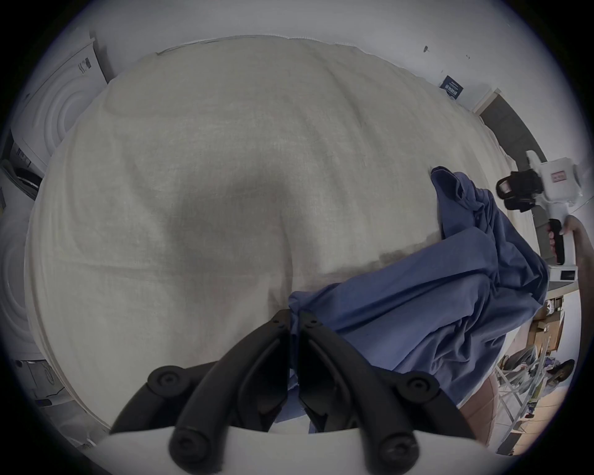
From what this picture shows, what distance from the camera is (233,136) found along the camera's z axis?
155mm

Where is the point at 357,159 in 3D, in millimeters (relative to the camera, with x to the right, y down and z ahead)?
(63, -84, 168)

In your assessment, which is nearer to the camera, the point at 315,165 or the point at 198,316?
the point at 198,316

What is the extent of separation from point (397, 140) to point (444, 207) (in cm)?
11.0

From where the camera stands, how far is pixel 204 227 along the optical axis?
5.04 inches

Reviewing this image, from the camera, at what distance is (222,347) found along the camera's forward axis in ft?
0.352

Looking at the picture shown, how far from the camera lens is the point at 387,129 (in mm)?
197

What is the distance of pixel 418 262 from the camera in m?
0.135

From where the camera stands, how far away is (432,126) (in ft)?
0.802

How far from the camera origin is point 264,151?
0.154 meters

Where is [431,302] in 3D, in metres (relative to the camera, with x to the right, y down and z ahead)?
(0.124, 0.060, 0.125)

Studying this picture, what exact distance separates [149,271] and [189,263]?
0.041 meters

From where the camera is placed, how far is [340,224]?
5.68 inches

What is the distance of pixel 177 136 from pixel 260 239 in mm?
161

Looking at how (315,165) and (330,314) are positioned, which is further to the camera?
(315,165)

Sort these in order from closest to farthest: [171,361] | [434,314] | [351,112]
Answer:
[171,361] → [434,314] → [351,112]

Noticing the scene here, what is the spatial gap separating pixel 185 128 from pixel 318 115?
161mm

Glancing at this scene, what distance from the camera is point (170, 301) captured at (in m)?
0.109

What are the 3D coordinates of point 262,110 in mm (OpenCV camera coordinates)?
(-42, -153, 172)

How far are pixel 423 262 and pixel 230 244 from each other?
0.557 ft

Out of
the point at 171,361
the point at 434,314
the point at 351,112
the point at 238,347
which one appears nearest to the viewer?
the point at 238,347

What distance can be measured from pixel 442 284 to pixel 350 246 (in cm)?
11.1

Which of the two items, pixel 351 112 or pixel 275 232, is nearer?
pixel 275 232
